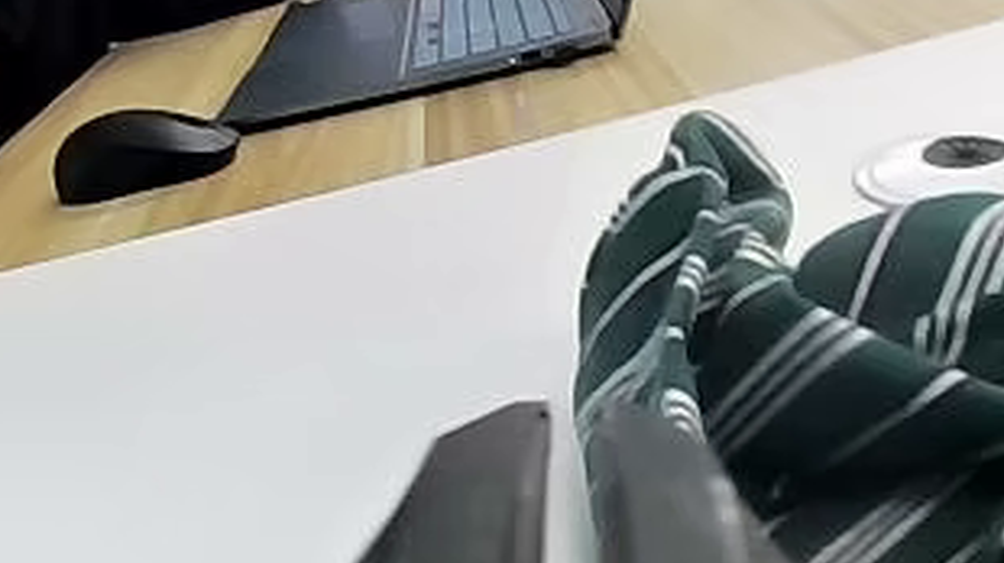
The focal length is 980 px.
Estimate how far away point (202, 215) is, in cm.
43.0
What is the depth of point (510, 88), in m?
0.485
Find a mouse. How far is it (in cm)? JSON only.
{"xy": [131, 150], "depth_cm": 47.7}
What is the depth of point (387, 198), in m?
0.377
